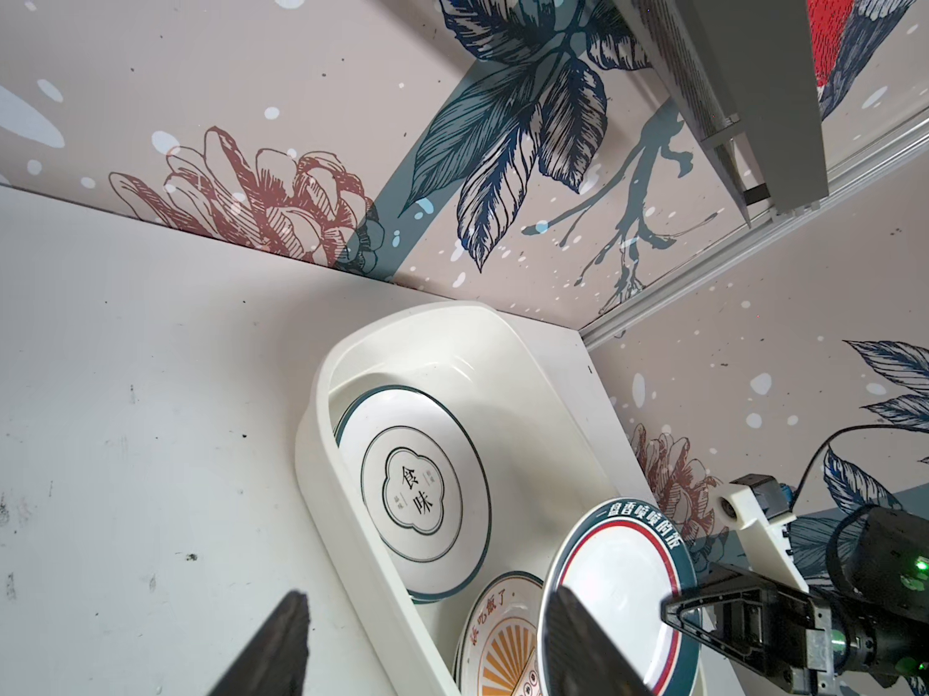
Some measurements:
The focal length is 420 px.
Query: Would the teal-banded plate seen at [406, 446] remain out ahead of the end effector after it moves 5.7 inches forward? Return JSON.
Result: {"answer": true}
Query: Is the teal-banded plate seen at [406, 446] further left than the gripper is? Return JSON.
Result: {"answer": true}
